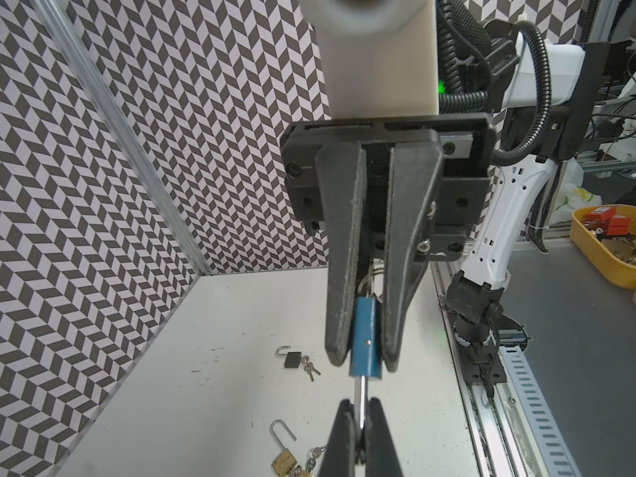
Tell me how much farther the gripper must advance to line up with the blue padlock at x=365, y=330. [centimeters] 1.0 cm
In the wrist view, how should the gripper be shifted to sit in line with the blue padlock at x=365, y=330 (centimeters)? right by 0.5 cm; up by 2.8 cm
